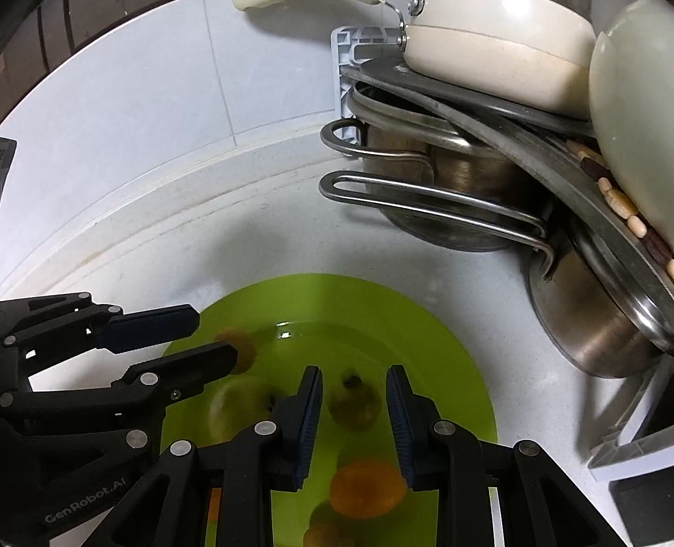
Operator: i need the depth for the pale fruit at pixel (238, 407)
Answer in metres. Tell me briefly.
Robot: The depth is 0.119 m.
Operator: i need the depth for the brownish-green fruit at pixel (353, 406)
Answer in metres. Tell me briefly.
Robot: The depth is 0.140 m.
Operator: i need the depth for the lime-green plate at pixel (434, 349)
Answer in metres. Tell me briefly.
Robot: The depth is 0.161 m.
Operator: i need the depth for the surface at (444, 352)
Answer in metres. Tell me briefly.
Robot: The depth is 0.158 m.
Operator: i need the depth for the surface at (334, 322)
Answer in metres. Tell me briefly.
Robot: The depth is 0.187 m.
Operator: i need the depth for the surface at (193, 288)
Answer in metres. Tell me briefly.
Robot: The depth is 0.230 m.
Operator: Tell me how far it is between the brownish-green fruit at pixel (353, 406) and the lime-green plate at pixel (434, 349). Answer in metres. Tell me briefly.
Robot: Approximately 0.059 m.
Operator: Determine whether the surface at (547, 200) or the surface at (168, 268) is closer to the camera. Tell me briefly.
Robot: That would be the surface at (547, 200).
